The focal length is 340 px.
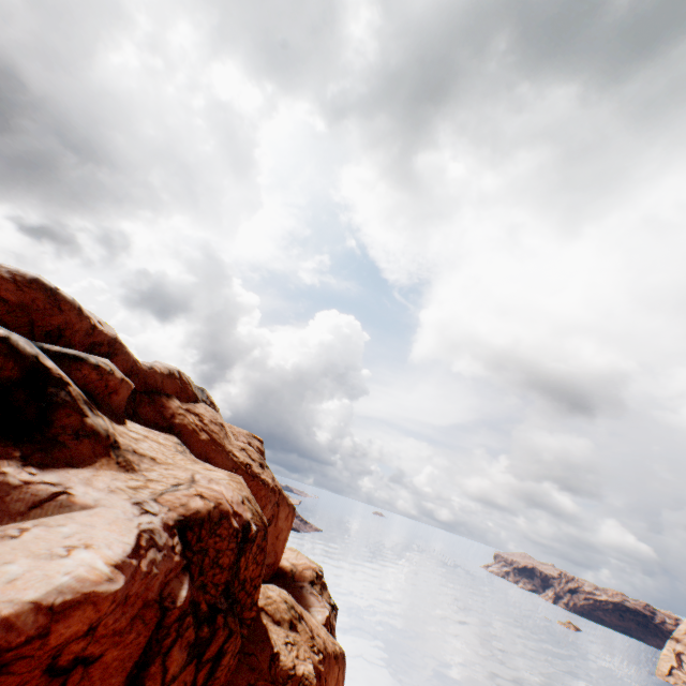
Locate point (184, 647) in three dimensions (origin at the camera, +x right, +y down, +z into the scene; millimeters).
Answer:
(-6079, 11725, 13188)

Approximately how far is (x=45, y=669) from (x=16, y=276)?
20.7 meters

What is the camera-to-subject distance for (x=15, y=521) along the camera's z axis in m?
12.1

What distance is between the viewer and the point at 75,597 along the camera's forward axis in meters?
9.94

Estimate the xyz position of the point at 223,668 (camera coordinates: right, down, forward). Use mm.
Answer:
(-5387, 14664, 15461)

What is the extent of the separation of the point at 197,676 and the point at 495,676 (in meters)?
82.9

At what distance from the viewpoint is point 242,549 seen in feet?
59.6

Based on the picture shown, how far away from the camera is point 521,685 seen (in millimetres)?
67438

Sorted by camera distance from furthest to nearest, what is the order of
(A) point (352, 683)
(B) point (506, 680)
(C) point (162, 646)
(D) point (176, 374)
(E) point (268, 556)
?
(B) point (506, 680), (A) point (352, 683), (E) point (268, 556), (D) point (176, 374), (C) point (162, 646)

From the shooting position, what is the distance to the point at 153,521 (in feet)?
47.8

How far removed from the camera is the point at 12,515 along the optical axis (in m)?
12.2

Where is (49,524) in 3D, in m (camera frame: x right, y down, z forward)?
(-10.60, 6.57, 12.41)

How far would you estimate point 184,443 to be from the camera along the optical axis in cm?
2822

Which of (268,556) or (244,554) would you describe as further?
(268,556)

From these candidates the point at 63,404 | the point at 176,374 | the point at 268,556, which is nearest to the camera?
the point at 63,404

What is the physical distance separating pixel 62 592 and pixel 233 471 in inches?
861

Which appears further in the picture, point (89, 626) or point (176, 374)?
point (176, 374)

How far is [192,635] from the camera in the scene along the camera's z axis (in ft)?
44.2

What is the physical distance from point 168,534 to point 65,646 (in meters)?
5.03

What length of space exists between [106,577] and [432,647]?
3427 inches

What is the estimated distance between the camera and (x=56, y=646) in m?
9.38

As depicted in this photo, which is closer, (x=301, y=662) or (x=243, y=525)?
(x=243, y=525)

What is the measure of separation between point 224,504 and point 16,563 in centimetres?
856
